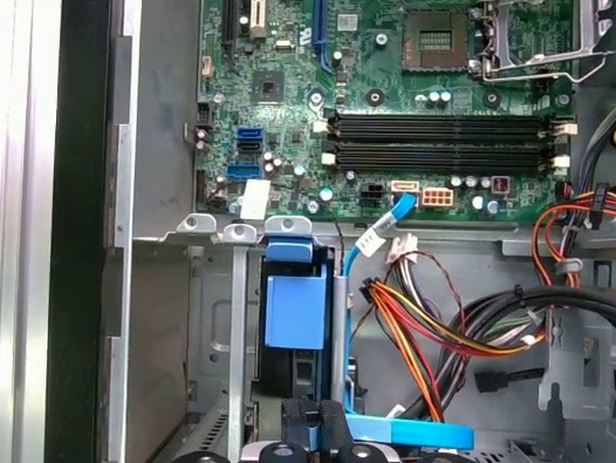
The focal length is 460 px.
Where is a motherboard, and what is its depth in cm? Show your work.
Position in the image: (356, 84)
Edges: (198, 89), (572, 89)
Size in pixels = 572 - 198 = 374 px
Actual size ≈ 24.4 cm
Distance = focal length * actual size / size in pixels = 460 * 24.4 / 374 = 30.0 cm
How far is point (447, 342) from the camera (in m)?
0.24
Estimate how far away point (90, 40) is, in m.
0.16
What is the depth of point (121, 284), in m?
0.17
